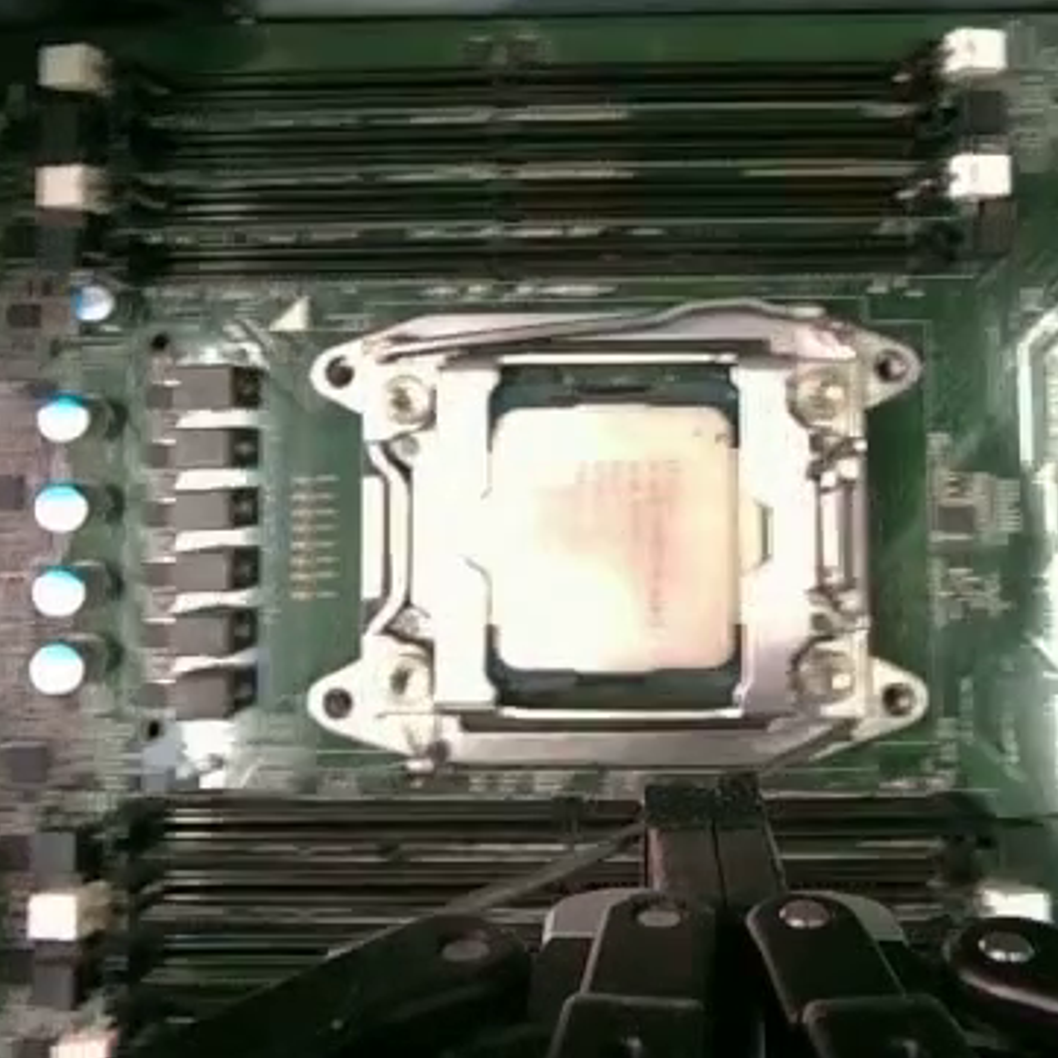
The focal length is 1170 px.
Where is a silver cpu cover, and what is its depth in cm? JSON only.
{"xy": [608, 543], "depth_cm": 19.0}
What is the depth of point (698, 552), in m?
0.189
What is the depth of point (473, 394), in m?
0.193
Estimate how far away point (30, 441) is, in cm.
20.0
